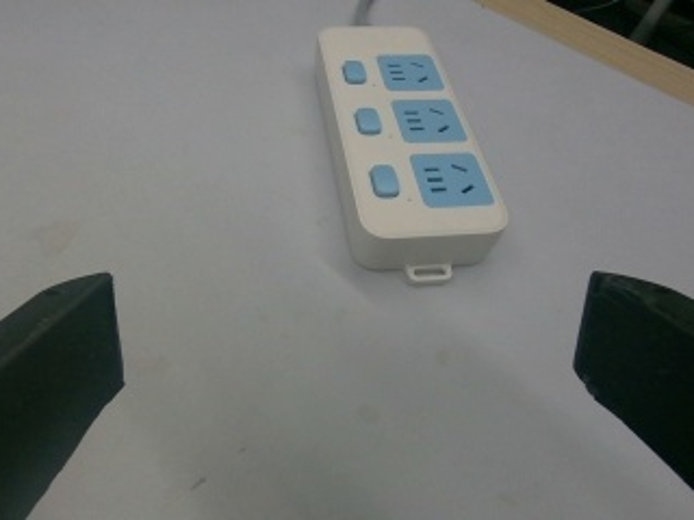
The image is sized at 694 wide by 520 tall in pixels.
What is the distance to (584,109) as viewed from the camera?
324mm

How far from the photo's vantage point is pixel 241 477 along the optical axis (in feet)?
0.562

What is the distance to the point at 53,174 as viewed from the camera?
0.778 ft

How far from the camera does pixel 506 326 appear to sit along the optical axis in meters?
0.224

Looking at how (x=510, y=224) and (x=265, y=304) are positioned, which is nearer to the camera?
(x=265, y=304)

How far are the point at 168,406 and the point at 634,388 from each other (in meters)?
0.158

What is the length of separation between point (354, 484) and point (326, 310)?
7.3 centimetres

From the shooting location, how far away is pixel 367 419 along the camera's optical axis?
19.0cm

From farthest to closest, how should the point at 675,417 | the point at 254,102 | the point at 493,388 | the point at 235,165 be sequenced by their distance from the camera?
the point at 254,102 → the point at 235,165 → the point at 493,388 → the point at 675,417

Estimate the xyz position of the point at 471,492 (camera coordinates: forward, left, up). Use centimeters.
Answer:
(18.1, -4.6, -8.7)

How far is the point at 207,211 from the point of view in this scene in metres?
0.238

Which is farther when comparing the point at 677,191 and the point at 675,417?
the point at 677,191

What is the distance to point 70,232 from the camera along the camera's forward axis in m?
0.219

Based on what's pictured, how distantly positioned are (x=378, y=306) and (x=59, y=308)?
161mm

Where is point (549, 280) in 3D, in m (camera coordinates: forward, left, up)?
(0.242, -0.099, -0.010)

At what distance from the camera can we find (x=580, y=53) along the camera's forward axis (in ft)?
1.196

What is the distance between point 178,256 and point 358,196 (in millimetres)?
90
